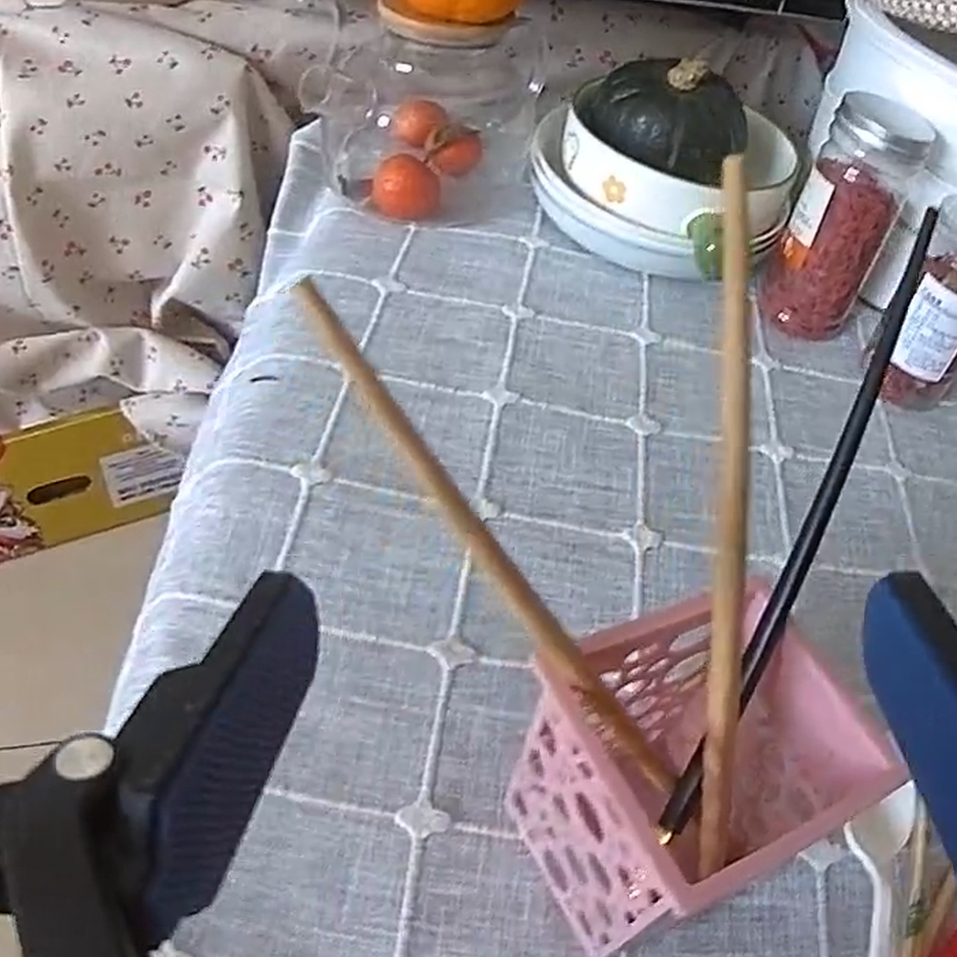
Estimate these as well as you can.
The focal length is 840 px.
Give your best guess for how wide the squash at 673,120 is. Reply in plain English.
About 9.8 centimetres.

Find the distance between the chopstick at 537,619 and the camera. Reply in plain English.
That's 18.7 centimetres.

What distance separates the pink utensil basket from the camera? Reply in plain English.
Estimated at 21.8 centimetres.

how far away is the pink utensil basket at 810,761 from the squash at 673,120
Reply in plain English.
My estimate is 37.1 centimetres.

